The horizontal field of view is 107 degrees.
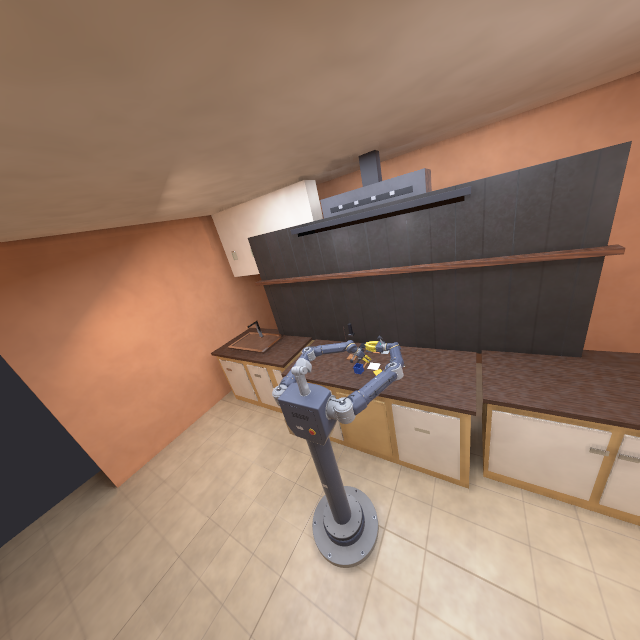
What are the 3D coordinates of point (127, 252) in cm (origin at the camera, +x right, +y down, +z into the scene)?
(-229.4, -80.4, 281.0)

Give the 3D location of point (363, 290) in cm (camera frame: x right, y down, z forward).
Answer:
(45.7, -31.0, 247.9)

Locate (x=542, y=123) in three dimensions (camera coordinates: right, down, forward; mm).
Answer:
(1963, -1734, 2080)

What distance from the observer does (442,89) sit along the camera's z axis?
3.928 feet

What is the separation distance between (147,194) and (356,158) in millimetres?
1827

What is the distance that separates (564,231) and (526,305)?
1.795 feet

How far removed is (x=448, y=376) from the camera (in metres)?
1.943

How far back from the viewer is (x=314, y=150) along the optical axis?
5.525 ft

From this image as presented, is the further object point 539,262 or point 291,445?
point 291,445

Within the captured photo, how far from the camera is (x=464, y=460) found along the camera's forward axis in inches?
73.19

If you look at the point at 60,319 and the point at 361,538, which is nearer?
the point at 361,538

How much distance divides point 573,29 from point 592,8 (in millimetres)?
130

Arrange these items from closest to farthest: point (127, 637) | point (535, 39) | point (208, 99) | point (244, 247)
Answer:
1. point (208, 99)
2. point (535, 39)
3. point (127, 637)
4. point (244, 247)

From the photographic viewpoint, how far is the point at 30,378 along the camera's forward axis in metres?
2.213

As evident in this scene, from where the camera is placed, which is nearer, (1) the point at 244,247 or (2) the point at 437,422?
(2) the point at 437,422

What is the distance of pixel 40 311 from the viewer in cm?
225.5

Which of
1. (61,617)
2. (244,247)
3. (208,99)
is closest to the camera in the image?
(208,99)

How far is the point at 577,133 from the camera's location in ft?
6.596

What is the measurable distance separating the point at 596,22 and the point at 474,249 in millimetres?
1108

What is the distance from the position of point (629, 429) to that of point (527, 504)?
0.913m

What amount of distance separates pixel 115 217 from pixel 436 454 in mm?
3566

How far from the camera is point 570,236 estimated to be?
1548mm

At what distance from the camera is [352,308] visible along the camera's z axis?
8.685 feet
